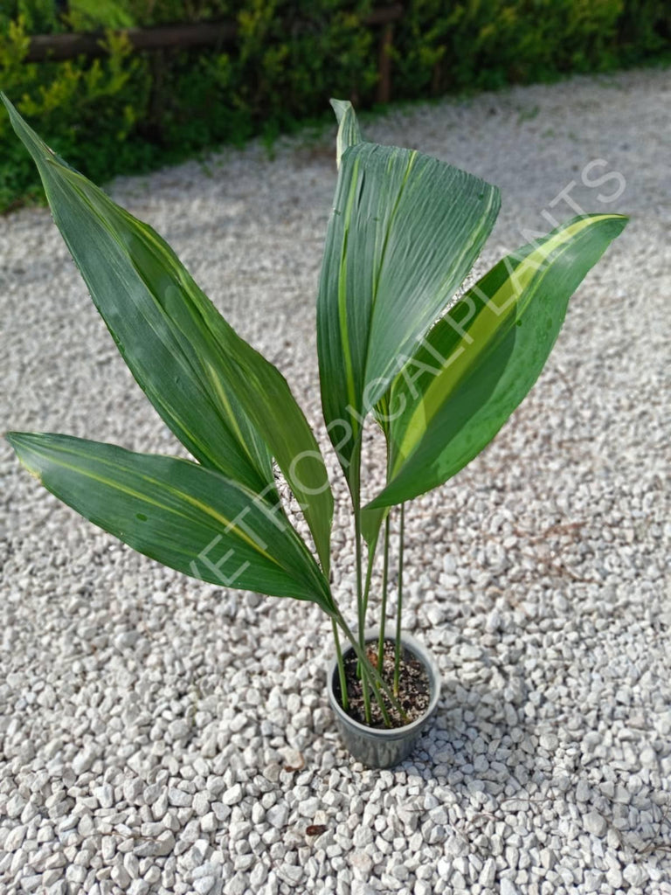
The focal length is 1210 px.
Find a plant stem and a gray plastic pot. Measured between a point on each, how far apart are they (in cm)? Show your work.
Plant stem: pixel (362, 610), depth ~ 140.7 cm
Gray plastic pot: pixel (383, 738), depth ~ 145.0 cm
Offset in the image plane ~ 16.1 cm
Depth offset = 145.0 - 140.7 = 4.3 cm
Straight-line distance = sqrt(offset in the image plane**2 + depth offset**2) = sqrt(16.1**2 + 4.3**2) = 16.7 cm
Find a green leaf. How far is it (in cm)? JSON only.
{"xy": [390, 271], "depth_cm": 116.6}
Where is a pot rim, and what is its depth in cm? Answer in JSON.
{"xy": [405, 728], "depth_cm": 144.5}
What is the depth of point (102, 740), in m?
1.58
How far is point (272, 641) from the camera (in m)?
1.72
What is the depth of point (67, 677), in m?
1.68
